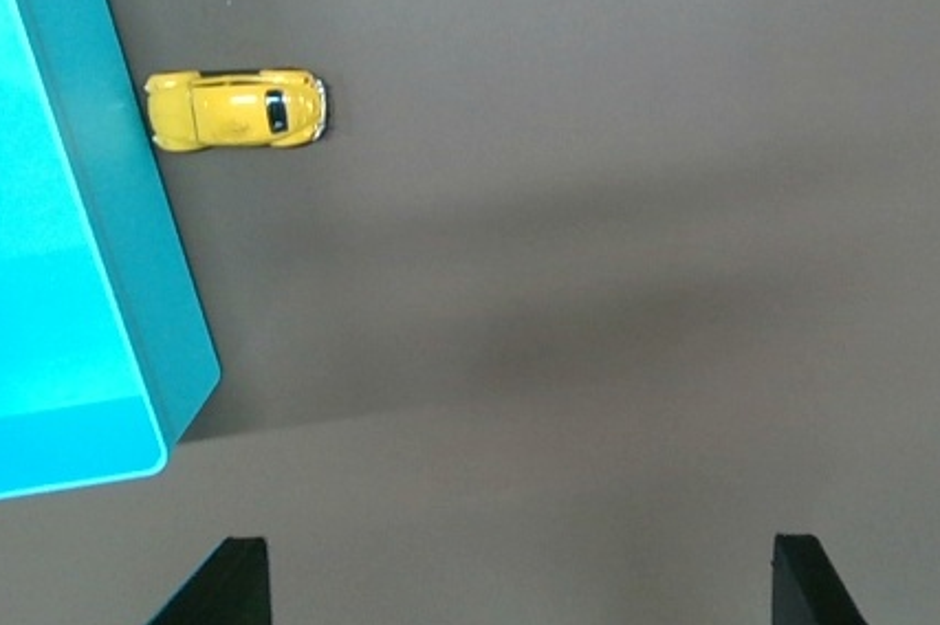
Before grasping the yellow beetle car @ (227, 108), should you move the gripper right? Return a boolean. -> False
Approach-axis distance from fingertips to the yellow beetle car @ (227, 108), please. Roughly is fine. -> 34 centimeters
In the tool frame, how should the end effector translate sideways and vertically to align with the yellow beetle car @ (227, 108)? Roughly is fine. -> 20 centimeters to the left, then 10 centimeters up
